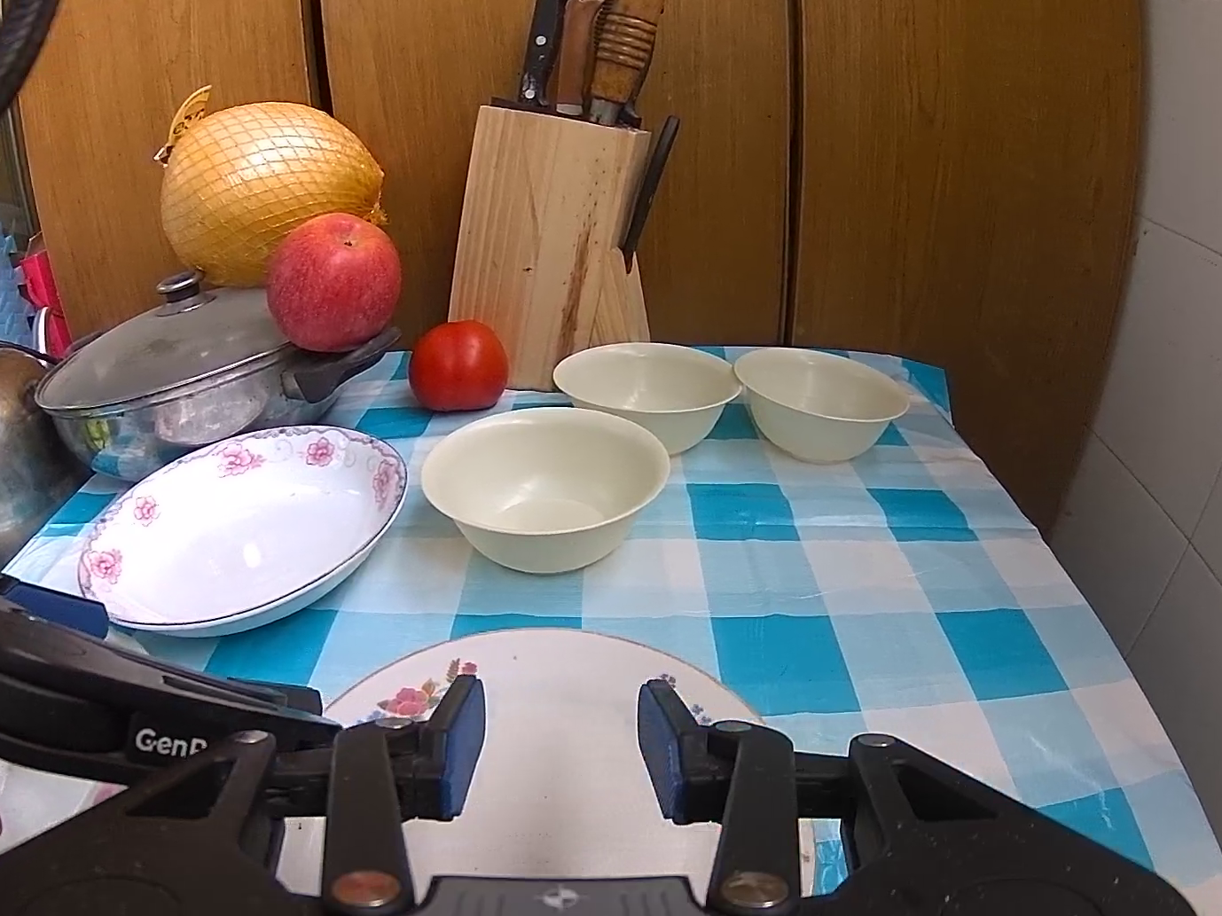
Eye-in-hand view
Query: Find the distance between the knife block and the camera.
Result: About 16.0 in.
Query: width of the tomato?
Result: About 2.7 in.
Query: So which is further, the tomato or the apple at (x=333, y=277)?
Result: The tomato.
